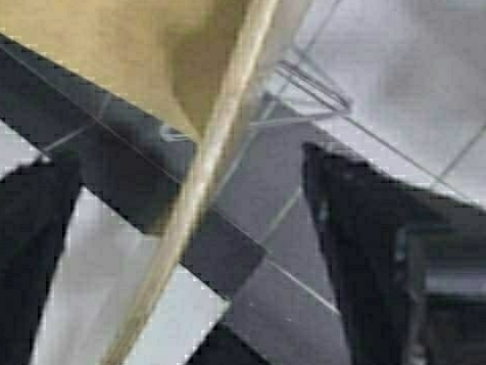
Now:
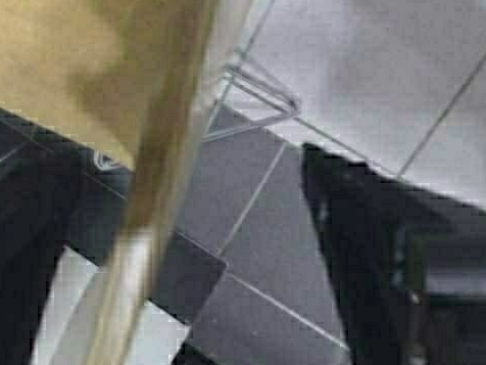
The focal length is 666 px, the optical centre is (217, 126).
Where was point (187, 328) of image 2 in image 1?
[226, 304]
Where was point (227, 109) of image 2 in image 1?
[282, 105]
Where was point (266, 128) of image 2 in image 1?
[316, 124]
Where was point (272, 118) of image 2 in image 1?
[322, 114]
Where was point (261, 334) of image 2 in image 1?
[295, 322]
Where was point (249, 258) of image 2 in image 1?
[290, 247]
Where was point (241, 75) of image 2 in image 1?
[299, 73]
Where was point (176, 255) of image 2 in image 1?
[222, 237]
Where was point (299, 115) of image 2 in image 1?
[349, 114]
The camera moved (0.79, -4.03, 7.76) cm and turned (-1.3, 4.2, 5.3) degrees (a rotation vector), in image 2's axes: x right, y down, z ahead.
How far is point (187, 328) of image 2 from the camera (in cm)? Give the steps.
Match in image 1: (226, 304)
Lens distortion: small
With the camera's turn undone = (226, 304) rotated by (1.3, -4.2, -5.3) degrees = (193, 289)
Disparity in y = 289 - 328 = -39 px
Pixels from centre = 289 - 126 = 163 px
Depth = (focal length * move down - pixels from centre * move ahead) / disparity = (666 * (-4.03) - 163 * 7.76) / (-39) = (-2683.98 - 1264.88) / (-39) = -3948.86 / (-39) = 101.3 cm
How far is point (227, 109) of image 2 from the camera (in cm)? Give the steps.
Match in image 1: (282, 105)
Lens distortion: small
With the camera's turn undone = (282, 105) rotated by (1.3, -4.2, -5.3) degrees = (230, 86)
Disparity in y = 86 - 109 = -23 px
Pixels from centre = 86 - 126 = -40 px
Depth = (focal length * move down - pixels from centre * move ahead) / disparity = (666 * (-4.03) - (-40) * 7.76) / (-23) = (-2683.98 - (-310.4)) / (-23) = -2373.58 / (-23) = 103.2 cm
